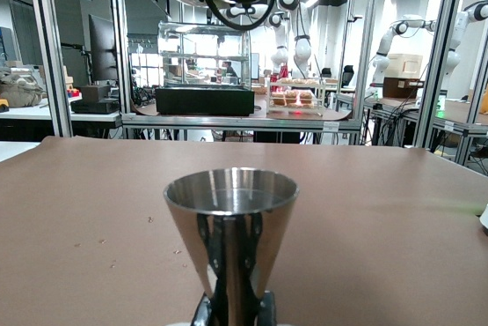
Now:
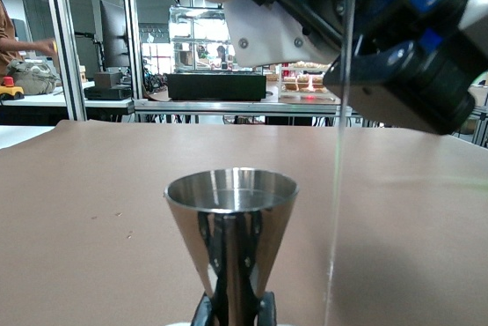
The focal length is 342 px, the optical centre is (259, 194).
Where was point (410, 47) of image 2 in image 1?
moved
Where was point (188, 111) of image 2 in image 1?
[177, 125]
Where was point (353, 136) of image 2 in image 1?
[339, 154]
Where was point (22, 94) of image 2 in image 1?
[7, 107]
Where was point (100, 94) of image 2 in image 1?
[87, 108]
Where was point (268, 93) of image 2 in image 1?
[256, 108]
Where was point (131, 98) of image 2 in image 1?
[119, 111]
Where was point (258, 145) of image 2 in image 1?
[246, 165]
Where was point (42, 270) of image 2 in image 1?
[23, 304]
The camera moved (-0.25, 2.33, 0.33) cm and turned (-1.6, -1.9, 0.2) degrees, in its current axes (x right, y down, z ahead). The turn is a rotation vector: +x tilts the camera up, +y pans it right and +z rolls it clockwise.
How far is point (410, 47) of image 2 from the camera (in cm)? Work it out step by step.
Same point in image 1: it moved, so can't triangulate
Depth: about 14.1 cm
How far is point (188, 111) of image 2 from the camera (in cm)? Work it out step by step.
Same point in image 1: (177, 125)
Lens distortion: small
Without the rotation = (177, 125) rotated by (1.6, 1.9, -0.2) degrees = (188, 116)
Disparity in y = 116 - 111 = 5 px, too small to triangulate
Depth: about 162.3 cm
